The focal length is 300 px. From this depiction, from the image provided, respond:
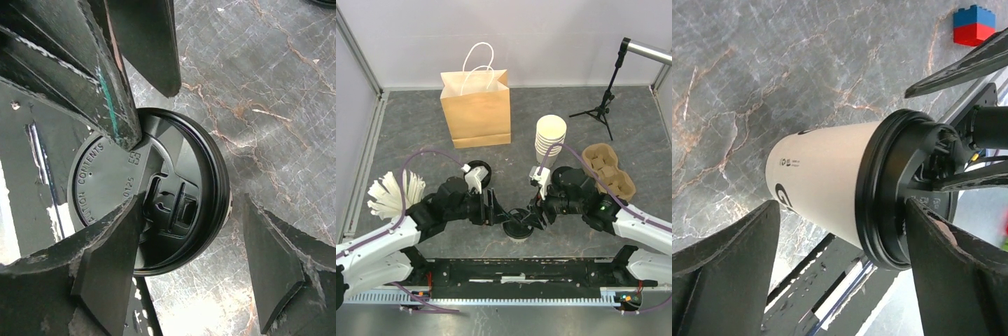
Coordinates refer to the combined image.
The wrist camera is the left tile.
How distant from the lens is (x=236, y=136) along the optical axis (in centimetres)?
26.2

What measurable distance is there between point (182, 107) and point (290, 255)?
0.225m

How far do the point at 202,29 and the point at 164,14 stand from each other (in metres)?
0.142

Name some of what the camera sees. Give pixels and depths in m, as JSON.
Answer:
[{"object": "lid", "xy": [109, 182], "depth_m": 0.163}]

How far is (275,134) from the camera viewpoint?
250 mm

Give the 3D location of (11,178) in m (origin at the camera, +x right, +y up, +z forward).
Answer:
(-0.168, -0.011, 0.341)

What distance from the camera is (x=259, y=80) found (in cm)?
26.3

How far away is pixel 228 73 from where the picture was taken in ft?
0.901

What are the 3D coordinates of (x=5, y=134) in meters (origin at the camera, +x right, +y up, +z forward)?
(-0.182, 0.037, 0.355)

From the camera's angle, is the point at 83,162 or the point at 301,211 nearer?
the point at 83,162

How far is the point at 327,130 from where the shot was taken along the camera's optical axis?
0.235 meters

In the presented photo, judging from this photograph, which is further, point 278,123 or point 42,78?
point 278,123

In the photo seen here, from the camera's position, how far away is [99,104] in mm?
144

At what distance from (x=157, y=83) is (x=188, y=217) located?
0.288 ft

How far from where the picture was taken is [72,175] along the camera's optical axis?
0.566 feet

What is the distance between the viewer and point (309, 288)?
63 mm

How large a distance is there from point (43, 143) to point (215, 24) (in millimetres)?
215

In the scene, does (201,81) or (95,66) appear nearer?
(95,66)
